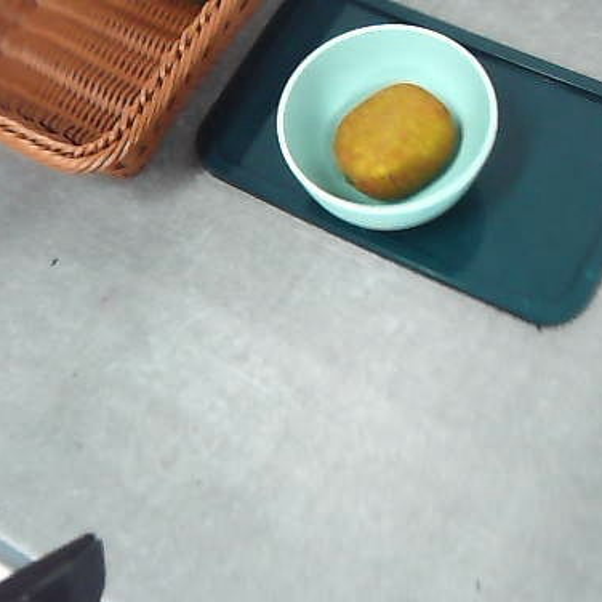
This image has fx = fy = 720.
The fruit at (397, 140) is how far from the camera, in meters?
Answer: 0.404 meters
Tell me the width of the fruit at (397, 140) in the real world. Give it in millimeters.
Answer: 69 millimeters
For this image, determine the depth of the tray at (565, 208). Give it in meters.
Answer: 0.432 meters
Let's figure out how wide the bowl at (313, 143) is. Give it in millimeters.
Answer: 120 millimeters
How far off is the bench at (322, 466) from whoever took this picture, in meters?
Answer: 0.404 meters
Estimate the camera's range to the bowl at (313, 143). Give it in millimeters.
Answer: 423 millimeters
